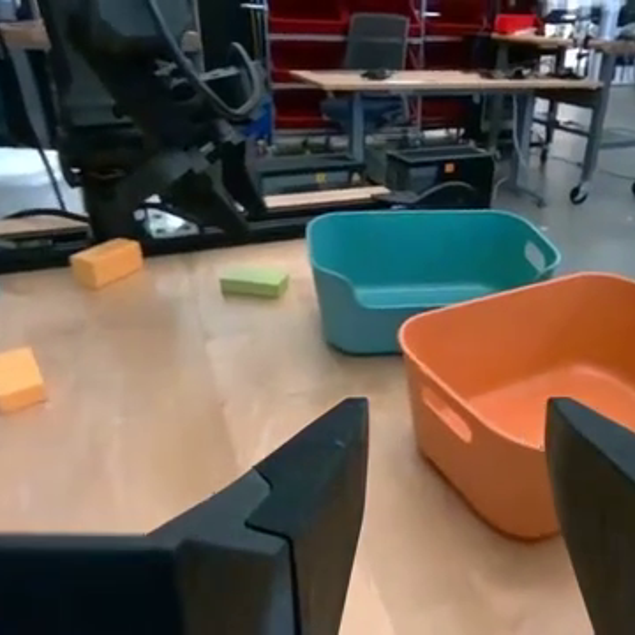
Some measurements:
Suppose the image is cut in two down the middle and only the left piece is saved. Is the orange bin at pixel x=584, y=337 in the saved piece? Answer: no
A hand reaching in from which edge of the photo is less likely to knock the orange bin at pixel x=584, y=337, left or right? Answer: left
